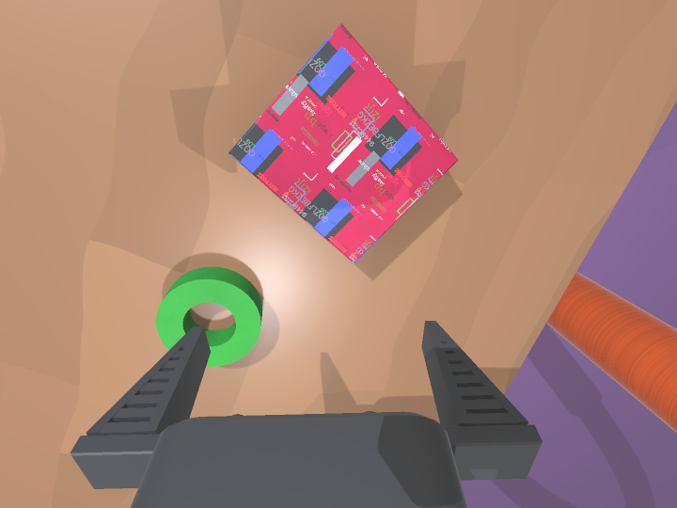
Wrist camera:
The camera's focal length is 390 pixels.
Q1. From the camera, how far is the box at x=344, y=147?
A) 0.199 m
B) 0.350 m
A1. A

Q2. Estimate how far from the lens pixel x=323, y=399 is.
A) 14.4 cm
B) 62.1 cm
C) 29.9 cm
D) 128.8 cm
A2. C

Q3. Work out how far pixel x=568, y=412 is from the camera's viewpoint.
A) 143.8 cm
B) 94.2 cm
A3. A

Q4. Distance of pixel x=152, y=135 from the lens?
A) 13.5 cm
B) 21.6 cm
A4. B

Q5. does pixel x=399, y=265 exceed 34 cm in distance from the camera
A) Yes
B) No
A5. B

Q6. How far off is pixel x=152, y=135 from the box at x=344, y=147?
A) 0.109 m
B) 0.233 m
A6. A

